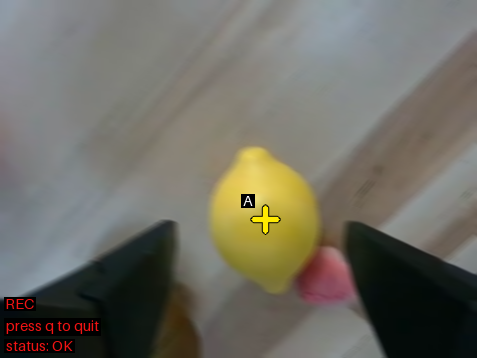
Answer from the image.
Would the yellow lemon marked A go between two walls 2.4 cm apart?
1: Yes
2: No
2
